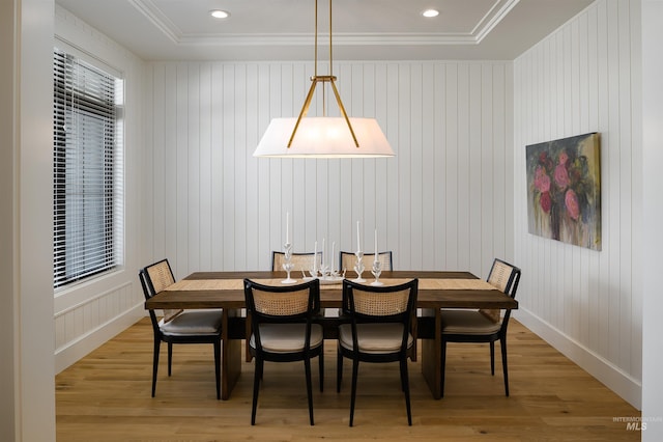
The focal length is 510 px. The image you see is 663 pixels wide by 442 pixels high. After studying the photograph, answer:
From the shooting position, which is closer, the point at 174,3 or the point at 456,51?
the point at 174,3

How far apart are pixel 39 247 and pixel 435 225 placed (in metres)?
4.12

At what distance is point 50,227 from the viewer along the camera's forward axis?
75.9 inches

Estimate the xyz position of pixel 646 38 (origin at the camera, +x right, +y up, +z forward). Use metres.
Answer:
(1.21, 0.70, 1.95)

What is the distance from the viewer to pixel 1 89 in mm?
1714

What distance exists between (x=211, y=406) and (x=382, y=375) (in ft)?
4.02

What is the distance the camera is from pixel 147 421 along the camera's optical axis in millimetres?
2963

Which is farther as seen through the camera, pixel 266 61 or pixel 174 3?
pixel 266 61

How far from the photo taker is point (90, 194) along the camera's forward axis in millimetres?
4320

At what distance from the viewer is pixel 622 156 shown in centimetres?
326

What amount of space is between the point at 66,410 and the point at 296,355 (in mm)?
1471

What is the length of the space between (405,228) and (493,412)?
2.54 m

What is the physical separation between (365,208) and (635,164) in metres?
2.72

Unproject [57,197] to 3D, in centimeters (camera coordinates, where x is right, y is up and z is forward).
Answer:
(-205, 17, 379)

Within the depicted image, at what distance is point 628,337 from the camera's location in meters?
3.22

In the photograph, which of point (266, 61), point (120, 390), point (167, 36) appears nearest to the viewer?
point (120, 390)

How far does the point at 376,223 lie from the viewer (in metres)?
5.36

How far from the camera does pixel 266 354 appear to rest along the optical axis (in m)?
2.99

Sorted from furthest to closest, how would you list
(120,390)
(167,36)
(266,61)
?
(266,61), (167,36), (120,390)

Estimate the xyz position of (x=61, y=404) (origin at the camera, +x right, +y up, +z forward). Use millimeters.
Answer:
(-1705, -1156, 3209)

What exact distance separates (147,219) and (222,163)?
99 cm

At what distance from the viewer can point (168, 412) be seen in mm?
3088

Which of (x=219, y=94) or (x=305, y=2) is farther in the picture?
(x=219, y=94)
